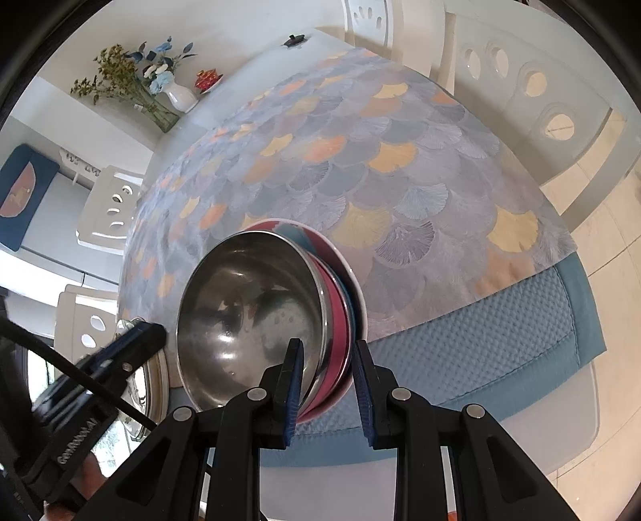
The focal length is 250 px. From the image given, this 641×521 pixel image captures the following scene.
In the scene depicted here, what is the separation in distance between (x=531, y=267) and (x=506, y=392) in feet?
0.338

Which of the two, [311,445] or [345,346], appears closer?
[345,346]

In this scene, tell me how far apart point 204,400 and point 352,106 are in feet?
1.252

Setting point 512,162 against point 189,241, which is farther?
point 189,241

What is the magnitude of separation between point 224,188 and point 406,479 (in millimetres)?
402

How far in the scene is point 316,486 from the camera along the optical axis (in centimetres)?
18.0

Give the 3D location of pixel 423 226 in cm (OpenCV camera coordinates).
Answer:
(9.0, -5.2, 20.2)

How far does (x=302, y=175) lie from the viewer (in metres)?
0.282

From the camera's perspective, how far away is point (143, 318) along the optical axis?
365mm

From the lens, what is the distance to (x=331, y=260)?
0.484 feet

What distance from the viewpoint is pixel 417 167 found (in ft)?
0.719

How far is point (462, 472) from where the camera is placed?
0.160ft

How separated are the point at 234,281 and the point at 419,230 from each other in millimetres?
158

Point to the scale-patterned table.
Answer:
[401,192]

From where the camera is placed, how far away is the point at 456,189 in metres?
0.196

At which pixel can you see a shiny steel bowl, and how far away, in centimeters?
(257, 321), 15.9 centimeters

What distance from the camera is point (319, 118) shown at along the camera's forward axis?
0.305m

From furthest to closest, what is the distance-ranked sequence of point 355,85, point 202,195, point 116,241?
point 116,241 → point 202,195 → point 355,85

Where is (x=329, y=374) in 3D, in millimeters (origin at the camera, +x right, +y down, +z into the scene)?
(3, 43, 114)
